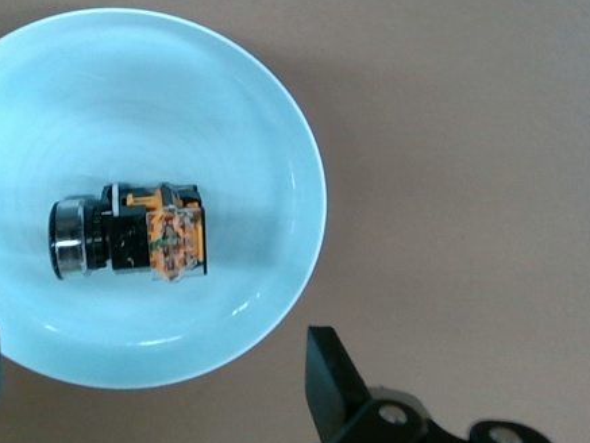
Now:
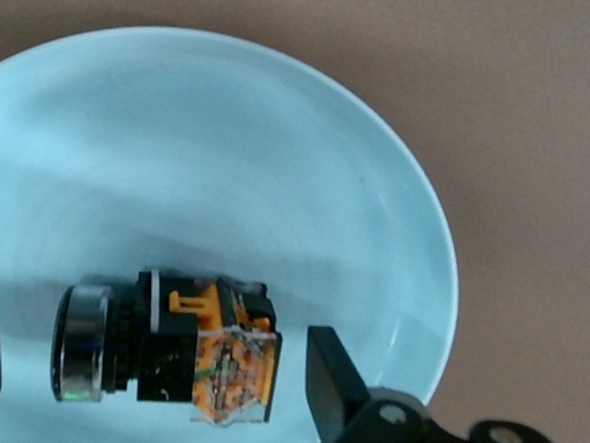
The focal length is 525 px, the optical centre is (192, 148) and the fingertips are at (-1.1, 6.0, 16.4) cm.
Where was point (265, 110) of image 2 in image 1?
[175, 59]
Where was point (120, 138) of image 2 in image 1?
[78, 92]
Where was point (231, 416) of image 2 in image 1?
[180, 273]
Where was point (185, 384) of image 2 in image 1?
[143, 251]
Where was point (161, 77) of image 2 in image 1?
[99, 45]
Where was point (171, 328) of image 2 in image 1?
[127, 213]
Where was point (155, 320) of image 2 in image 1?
[116, 209]
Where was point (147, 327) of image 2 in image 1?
[111, 213]
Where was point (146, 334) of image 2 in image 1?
[111, 217]
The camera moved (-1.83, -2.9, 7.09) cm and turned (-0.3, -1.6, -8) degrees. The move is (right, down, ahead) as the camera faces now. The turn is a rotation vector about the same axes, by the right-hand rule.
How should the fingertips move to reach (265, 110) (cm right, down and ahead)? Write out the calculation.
Same point in image 1: (175, 59)
Lens distortion: small
Without the rotation = (175, 59) rotated by (0.3, 1.6, 8) degrees = (202, 56)
Disparity in x = 202 - 265 = -63 px
Pixels from centre = 202 - 192 = 10 px
Depth = (focal length × move right - pixels from centre × move ahead) / disparity = (525 × (-1.83) - 10 × 7.09) / (-63) = (-960.75 - 70.9) / (-63) = -1031.65 / (-63) = 16.4 cm
Right of the camera = (x - centre x) × depth / focal length = (265 - 192) × 16.4 / 525 = 2.3 cm
Down from the camera = (y - centre y) × depth / focal length = (110 - 148) × 16.4 / 525 = -1.2 cm
From the fingertips = (right, down, depth) - fingertips = (2.3, -1.2, 16.4) - (-1.1, 6.0, 16.4) = (3.4, -7.2, 0.0) cm
Between the fingers? no
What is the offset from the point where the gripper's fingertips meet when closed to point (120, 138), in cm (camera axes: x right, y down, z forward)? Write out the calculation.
Same point in image 1: (78, 92)
Lens distortion: small
Without the rotation = (78, 92) rotated by (0.3, 1.6, 8) degrees = (102, 75)
Disparity in y = 75 - 138 = -63 px
Pixels from centre = 75 - 148 = -73 px
Depth = (focal length × move down - pixels from centre × move ahead) / disparity = (525 × (-2.9) - (-73) × 7.09) / (-63) = (-1522.5 - (-517.57)) / (-63) = -1004.93 / (-63) = 16.0 cm
Right of the camera = (x - centre x) × depth / focal length = (120 - 192) × 16.0 / 525 = -2.2 cm
Down from the camera = (y - centre y) × depth / focal length = (138 - 148) × 16.0 / 525 = -0.3 cm
From the fingertips = (right, down, depth) - fingertips = (-2.2, -0.3, 16.0) - (-1.1, 6.0, 16.4) = (-1.1, -6.3, -0.4) cm
Between the fingers? no
